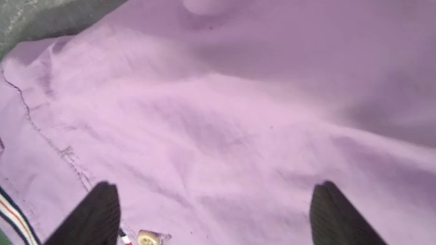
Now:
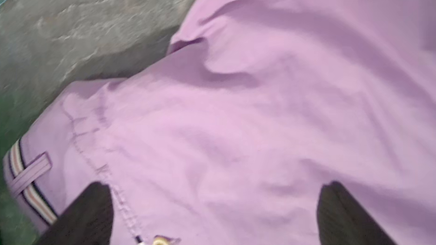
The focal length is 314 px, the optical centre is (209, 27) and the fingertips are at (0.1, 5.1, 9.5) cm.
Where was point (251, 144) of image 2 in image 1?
[260, 118]
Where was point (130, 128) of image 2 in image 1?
[86, 102]
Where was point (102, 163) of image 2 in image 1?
[65, 144]
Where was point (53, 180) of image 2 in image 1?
[7, 166]
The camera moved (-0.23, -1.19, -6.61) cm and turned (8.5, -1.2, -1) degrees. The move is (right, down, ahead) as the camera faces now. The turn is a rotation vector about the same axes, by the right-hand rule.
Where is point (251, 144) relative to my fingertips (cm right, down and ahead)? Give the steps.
In image 1: (260, 118)
Lens distortion: small, but non-square pixels can throw off triangulation
Estimated depth ~ 18.5 cm
Right of the camera ~ 2.5 cm
Down from the camera ~ 6.4 cm
Offset = (right, down, depth) - fingertips = (2.5, 6.4, 18.5) - (0.1, 5.1, 9.5) = (2.4, 1.3, 9.0) cm
Would closing now pinch that exact spot? no
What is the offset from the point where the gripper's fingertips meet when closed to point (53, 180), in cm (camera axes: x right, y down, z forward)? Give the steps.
In image 1: (7, 166)
Lens distortion: small
Corrected for the turn = (7, 166) rotated by (-8.5, 1.2, 1) degrees = (-3, 220)
Disparity in x = -3 - 53 = -56 px
Pixels from centre = -3 - 209 = -212 px
Depth = (focal length * move right - pixels from centre * move ahead) / disparity = (314 * (-0.23) - (-212) * (-6.61)) / (-56) = (-72.22 - 1401.32) / (-56) = -1473.54 / (-56) = 26.3 cm
Right of the camera ~ -13.1 cm
Down from the camera ~ 12.0 cm
Offset = (right, down, depth) - fingertips = (-13.1, 12.0, 26.3) - (0.1, 5.1, 9.5) = (-13.2, 6.9, 16.8) cm
Would closing now pinch that exact spot? no
